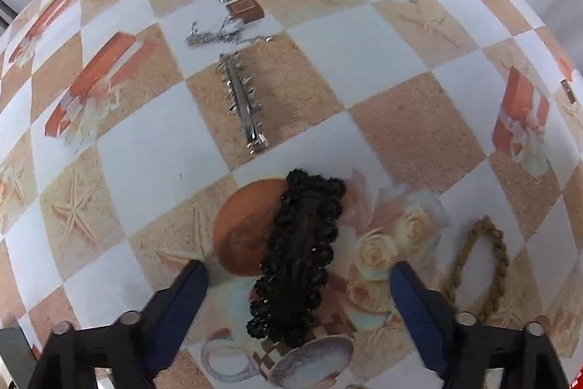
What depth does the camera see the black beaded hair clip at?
Approximately 11.2 cm.

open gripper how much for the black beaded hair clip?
Approximately 2.6 cm.

